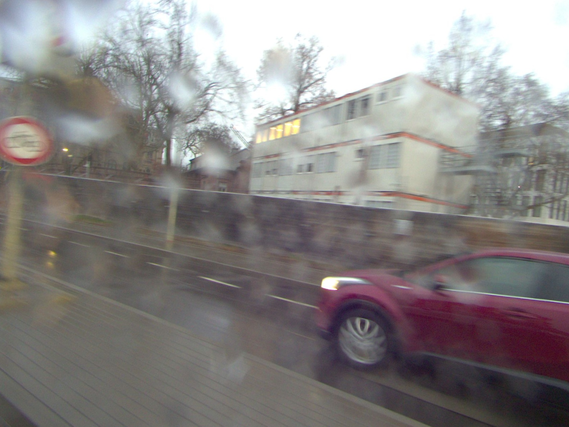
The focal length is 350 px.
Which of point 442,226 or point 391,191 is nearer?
point 442,226

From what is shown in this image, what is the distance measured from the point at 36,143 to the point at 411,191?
15.6 meters

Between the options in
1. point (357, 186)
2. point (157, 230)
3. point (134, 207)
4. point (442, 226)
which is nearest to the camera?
point (442, 226)

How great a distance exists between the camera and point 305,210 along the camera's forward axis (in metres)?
12.4

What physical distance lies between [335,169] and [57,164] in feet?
56.8

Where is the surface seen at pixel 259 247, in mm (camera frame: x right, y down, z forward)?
(-934, 1254, 13461)

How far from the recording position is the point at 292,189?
25.1 metres

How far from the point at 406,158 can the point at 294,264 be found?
9.15 m

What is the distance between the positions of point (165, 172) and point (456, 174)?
2037 cm

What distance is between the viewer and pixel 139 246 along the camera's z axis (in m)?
12.1

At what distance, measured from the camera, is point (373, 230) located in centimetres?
1096

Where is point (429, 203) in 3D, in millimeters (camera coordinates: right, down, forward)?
(7540, -500, 17845)

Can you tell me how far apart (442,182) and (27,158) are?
17936mm

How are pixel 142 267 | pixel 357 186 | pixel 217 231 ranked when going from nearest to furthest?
pixel 142 267
pixel 217 231
pixel 357 186

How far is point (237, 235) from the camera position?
14.1m

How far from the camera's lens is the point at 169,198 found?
54.4 feet

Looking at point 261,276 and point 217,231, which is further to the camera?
point 217,231

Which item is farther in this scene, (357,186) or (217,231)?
(357,186)

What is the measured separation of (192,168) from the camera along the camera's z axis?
215 feet

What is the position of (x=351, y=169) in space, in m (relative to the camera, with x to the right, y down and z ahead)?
(3.81, -2.38, 19.80)

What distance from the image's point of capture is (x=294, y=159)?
2542 centimetres

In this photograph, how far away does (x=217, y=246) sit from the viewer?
13.8 metres

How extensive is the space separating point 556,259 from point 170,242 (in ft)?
42.4
